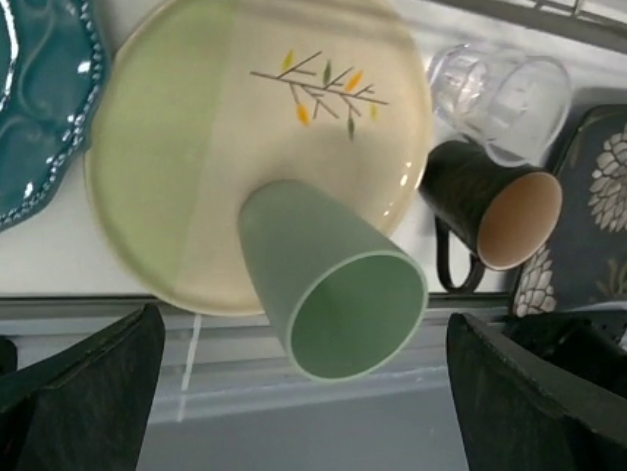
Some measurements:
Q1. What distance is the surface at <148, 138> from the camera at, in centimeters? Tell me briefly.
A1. The surface at <148, 138> is at a depth of 29.9 centimeters.

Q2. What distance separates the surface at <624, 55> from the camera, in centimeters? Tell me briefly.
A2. The distance from the camera to the surface at <624, 55> is 43.9 centimeters.

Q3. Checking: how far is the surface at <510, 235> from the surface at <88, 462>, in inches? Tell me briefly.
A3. As the crow flies, the surface at <510, 235> to the surface at <88, 462> is 12.1 inches.

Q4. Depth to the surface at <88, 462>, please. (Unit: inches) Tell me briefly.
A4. From the lens, the surface at <88, 462> is about 4.1 inches away.

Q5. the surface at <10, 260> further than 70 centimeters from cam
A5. No.

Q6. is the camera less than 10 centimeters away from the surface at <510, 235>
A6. No.

